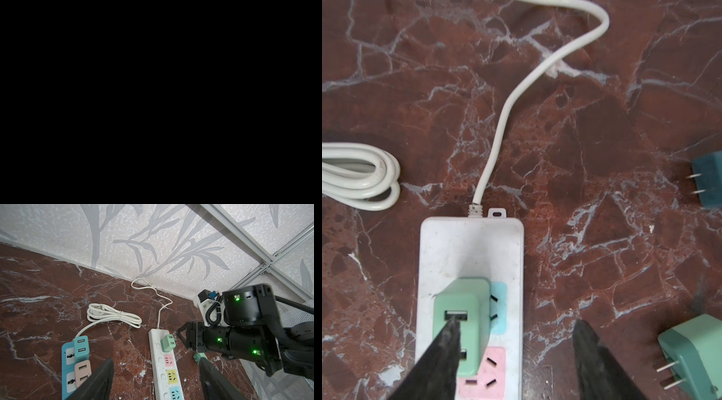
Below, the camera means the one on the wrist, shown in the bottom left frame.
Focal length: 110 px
Query: Tell me the gap between the fingertips and the blue strip at [64, 356]. Roughly is fine. Spell it out.
Result: twenty-six centimetres
